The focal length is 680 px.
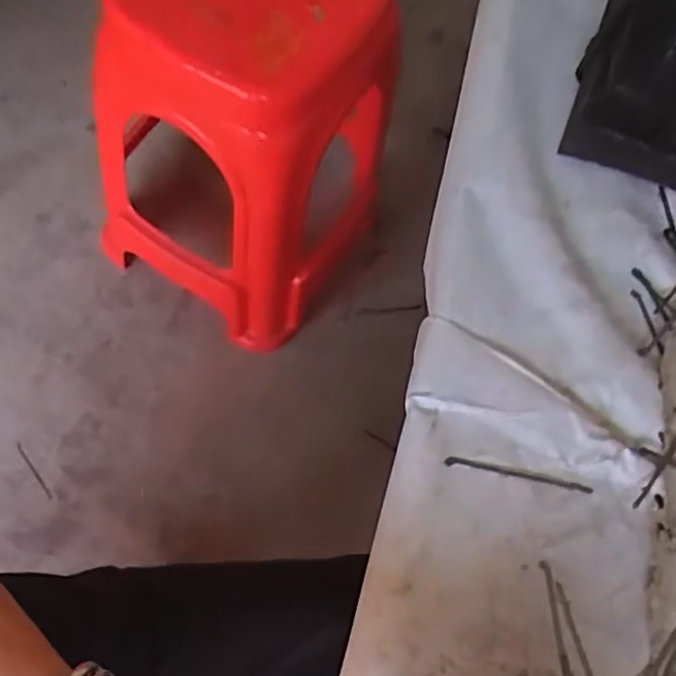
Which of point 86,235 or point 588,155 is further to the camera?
point 86,235

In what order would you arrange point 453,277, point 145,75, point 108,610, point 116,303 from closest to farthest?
point 108,610 → point 453,277 → point 145,75 → point 116,303

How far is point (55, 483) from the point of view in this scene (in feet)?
3.360

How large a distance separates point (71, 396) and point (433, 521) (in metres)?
0.821

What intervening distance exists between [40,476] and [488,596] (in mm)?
806

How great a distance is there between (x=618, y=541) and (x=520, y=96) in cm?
37.1

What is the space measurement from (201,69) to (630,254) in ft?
1.625

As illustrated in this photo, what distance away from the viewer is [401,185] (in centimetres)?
128.5

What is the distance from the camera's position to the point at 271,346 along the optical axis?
3.770 ft

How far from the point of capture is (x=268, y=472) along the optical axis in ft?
3.519

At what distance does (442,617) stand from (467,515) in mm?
76

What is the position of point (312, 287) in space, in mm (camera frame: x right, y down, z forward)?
(-44, -71, 1087)

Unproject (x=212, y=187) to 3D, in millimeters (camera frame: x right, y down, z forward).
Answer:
(-220, -247, 1208)

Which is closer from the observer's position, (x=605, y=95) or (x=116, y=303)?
(x=605, y=95)

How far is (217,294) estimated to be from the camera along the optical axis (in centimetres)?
110.0

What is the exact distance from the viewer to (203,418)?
1092mm

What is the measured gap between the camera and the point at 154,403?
1115 millimetres

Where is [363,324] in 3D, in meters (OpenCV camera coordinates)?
(0.037, -0.014, 1.139)

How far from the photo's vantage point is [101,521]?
1.058 metres

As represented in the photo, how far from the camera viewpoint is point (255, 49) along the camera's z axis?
0.863 m

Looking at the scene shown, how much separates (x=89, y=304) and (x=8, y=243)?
0.215 m

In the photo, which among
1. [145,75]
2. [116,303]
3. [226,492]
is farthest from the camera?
[116,303]

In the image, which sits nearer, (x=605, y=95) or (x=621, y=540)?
(x=621, y=540)
